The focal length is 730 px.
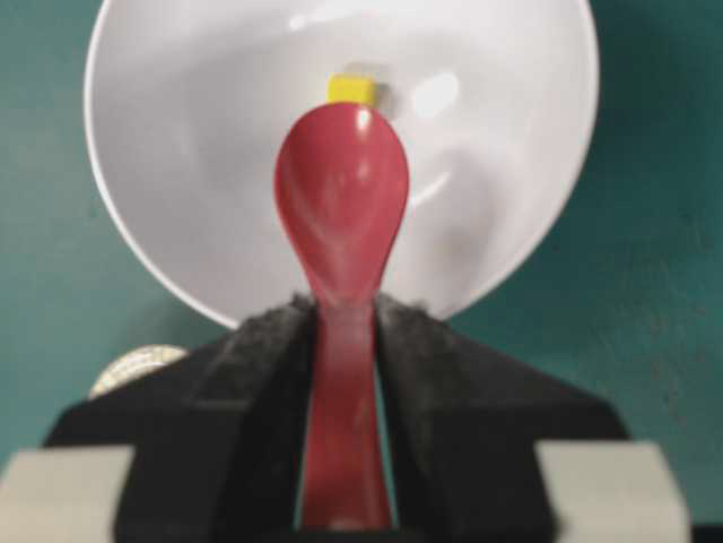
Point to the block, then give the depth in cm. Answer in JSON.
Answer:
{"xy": [353, 89], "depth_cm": 24.9}

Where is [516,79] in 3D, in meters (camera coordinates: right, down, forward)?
(0.051, -0.065, 0.236)

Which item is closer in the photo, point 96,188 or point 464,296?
point 464,296

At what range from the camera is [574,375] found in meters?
0.262

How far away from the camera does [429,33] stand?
0.257 m

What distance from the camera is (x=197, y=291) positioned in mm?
216

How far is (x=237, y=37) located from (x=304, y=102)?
0.106 feet

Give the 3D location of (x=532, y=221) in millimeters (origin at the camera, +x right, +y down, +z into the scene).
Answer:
(49, -17, 207)

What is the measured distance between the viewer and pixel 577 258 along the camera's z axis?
0.861 ft

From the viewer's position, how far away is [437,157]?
25.8cm

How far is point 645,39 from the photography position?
10.28 inches

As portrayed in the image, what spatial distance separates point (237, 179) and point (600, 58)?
136 mm

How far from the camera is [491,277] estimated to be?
20.3cm

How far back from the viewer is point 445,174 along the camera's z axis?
0.257 meters

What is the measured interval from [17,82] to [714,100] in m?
0.272

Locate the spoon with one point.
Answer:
(341, 192)

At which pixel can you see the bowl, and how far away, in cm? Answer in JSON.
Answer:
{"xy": [182, 148], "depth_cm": 24.1}

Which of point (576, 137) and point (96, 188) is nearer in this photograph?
point (576, 137)

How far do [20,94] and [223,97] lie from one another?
4.23 inches
